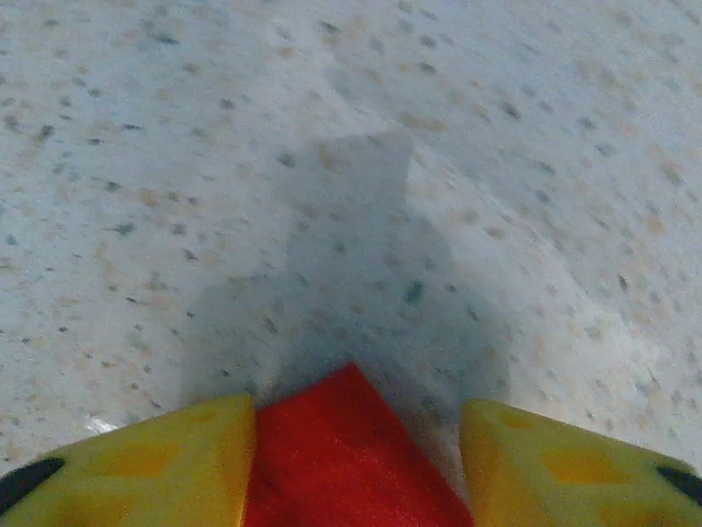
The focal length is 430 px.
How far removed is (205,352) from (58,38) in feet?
0.223

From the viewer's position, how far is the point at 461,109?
85 mm

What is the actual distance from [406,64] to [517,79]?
0.074ft

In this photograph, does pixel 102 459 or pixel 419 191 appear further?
pixel 419 191

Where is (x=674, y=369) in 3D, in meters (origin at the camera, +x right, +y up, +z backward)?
(0.074, -0.024, -0.097)

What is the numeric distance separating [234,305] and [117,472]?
0.118 ft

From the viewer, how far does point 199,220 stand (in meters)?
0.088

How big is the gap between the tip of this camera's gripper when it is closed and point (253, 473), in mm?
26

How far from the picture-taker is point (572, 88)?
85 millimetres

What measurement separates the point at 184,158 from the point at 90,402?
58 mm

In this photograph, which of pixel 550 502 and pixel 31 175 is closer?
pixel 550 502

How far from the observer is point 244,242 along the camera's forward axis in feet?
0.291

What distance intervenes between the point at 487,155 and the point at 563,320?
4.0 cm

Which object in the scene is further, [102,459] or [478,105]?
[478,105]

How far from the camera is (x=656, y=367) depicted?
9.7 centimetres

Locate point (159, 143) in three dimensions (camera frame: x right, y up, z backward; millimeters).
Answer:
(-38, 24, -85)

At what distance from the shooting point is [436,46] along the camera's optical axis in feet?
0.273

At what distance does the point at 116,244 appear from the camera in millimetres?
88

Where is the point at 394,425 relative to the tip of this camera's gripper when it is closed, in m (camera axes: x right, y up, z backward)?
(0.008, -0.002, -0.001)

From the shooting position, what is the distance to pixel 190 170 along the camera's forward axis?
8.6 cm

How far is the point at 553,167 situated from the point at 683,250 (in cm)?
3.5

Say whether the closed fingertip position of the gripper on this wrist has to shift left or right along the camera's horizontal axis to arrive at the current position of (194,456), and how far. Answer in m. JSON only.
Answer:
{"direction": "left", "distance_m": 0.026}

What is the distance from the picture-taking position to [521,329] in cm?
9.4

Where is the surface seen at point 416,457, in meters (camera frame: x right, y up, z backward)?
(0.014, -0.043, -0.094)
